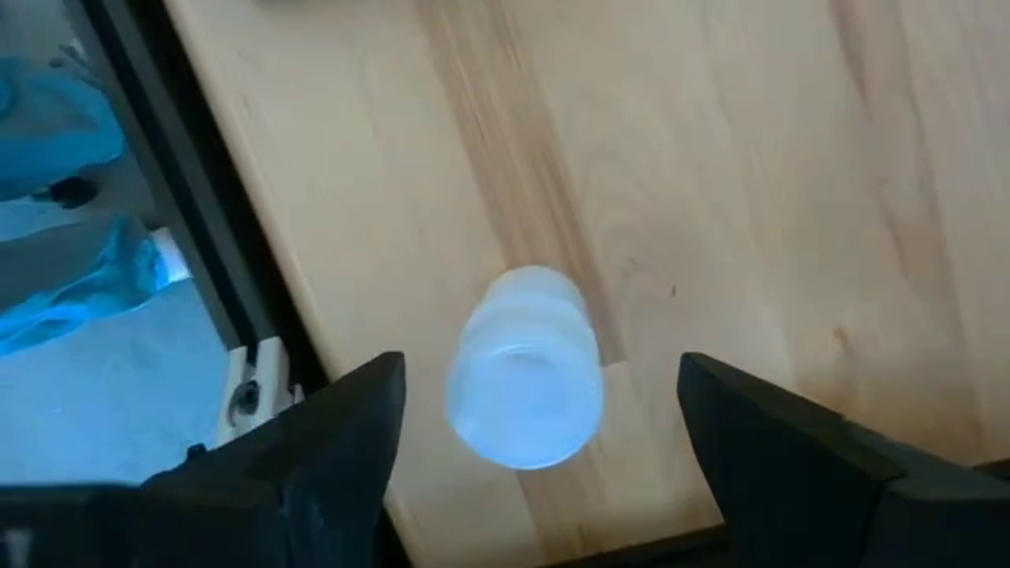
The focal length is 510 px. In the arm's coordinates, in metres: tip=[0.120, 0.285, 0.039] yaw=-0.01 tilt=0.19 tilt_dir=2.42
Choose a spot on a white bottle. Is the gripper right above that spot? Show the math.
White bottle: at (524, 393)
Where the gripper would land: (551, 369)
Offset right in the picture ≈ -0.005 m
Offset up in the picture ≈ -0.001 m
Picture right, in the arm's axes = (cos(yaw), sin(yaw)) = (cos(-0.01), sin(-0.01)) = (1.000, -0.010)
Picture up, in the arm's axes = (-sin(yaw), cos(yaw)) = (0.010, 1.000)
Move = offset right × picture right + offset up × picture up = -0.005 × (1.000, -0.010) + (-0.001) × (0.010, 1.000) = (-0.005, -0.001) m
Goal = tip + move = (0.120, 0.285) + (-0.005, -0.001) = (0.115, 0.284) m
Length of the move = √((-0.005)² + (-0.001)²) = 0.005 m
Lined up (within 0.02 m)? 0.005 < 0.02, so yes
